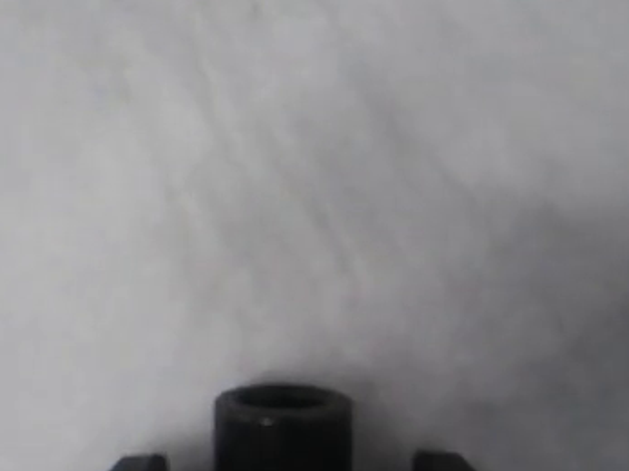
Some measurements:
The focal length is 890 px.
Depth estimate for the spot at pixel (58,91), please. Answer: About 0.121 metres
What is the depth value of the spot at pixel (383,290)? Answer: About 0.122 metres
How far is the spot at pixel (441,225) from me, looking through this camera? Answer: About 0.122 metres
Can you tell how far the spot at pixel (19,441) is from the camera? Answer: About 0.124 metres
Need depth of the spot at pixel (280,470) from the camera. Answer: About 0.108 metres
How far away from the viewer does the spot at pixel (120,13) sit? Answer: About 0.120 metres
Camera distance of the spot at pixel (323,461)? Answer: About 0.109 metres
Find the distance between the spot at pixel (383,290) and the spot at pixel (19,441). Answer: About 0.055 metres
